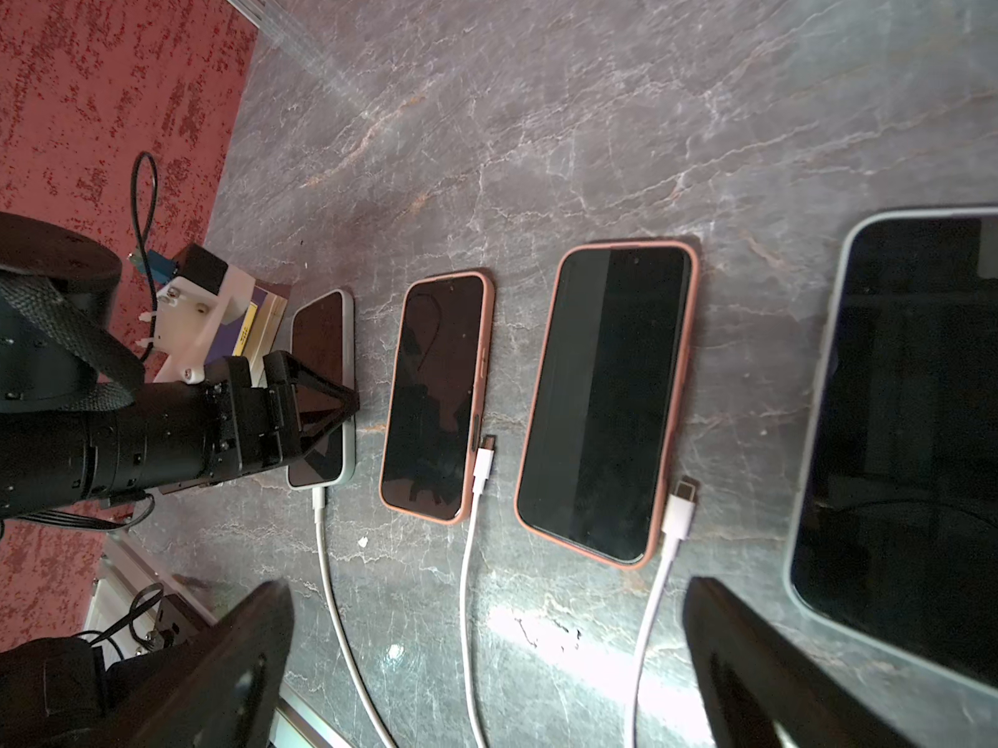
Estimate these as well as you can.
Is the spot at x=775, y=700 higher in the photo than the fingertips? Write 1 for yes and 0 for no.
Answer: 0.
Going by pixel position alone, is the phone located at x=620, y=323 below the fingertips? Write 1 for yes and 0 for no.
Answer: 0.
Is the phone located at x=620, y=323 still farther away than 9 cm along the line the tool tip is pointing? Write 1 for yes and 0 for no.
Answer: 1
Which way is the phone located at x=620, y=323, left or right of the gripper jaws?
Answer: That's right.
